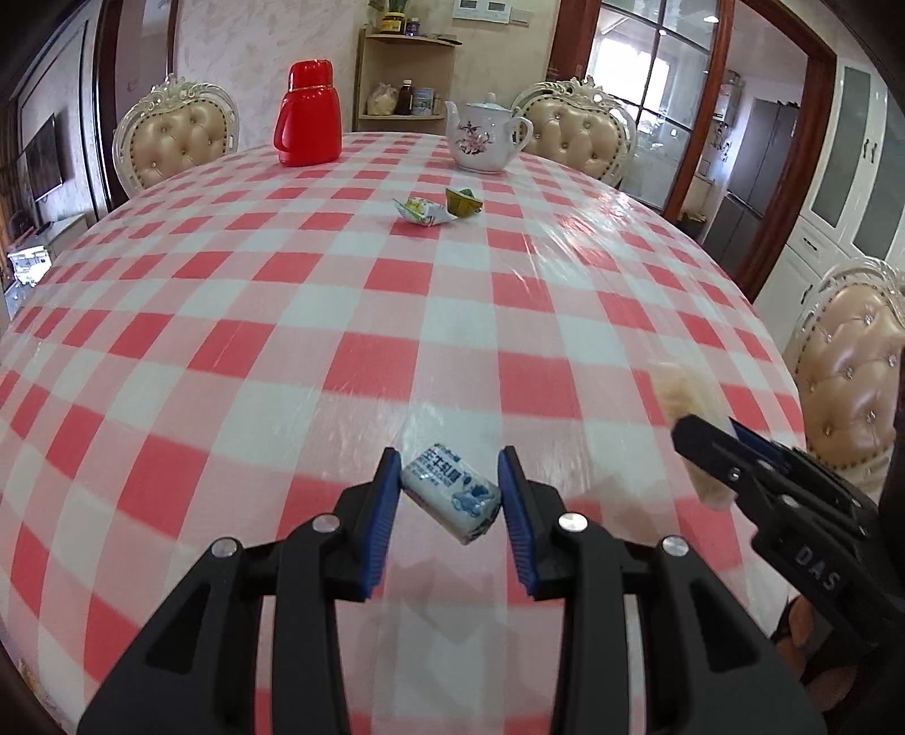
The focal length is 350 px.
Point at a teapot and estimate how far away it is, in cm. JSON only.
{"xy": [486, 137], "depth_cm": 53.9}
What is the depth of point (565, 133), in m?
1.104
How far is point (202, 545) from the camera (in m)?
0.124
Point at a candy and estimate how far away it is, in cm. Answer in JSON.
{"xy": [451, 496], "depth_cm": 10.6}
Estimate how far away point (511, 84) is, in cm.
110.4
